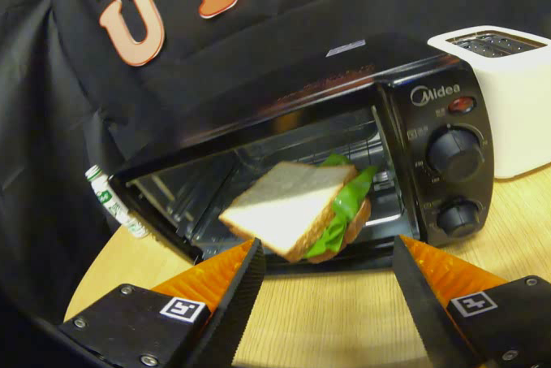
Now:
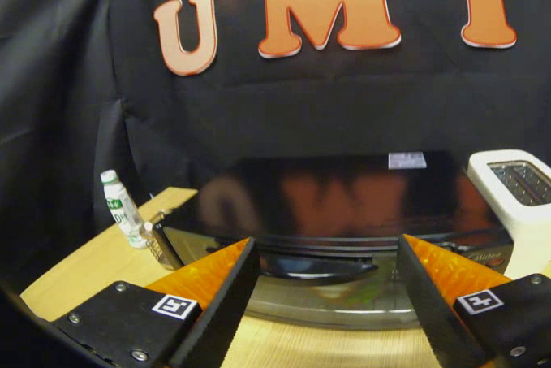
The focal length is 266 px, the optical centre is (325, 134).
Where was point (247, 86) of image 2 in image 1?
[202, 51]
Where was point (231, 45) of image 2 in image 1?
[175, 19]
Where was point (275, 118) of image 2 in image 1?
[238, 72]
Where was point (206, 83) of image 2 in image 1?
[166, 63]
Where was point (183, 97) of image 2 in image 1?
[151, 86]
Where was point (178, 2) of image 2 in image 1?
[117, 2]
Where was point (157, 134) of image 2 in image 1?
[139, 129]
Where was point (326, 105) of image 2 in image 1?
[281, 43]
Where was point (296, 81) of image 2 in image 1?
[244, 30]
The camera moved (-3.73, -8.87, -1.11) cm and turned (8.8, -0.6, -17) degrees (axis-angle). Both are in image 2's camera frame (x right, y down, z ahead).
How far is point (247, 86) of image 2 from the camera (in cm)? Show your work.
In image 1: (202, 51)
Lens distortion: too large to triangulate
Depth by eye ≈ 64.1 cm
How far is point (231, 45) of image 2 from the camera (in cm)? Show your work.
In image 1: (175, 19)
Lens distortion: too large to triangulate
Depth by eye ≈ 61.8 cm
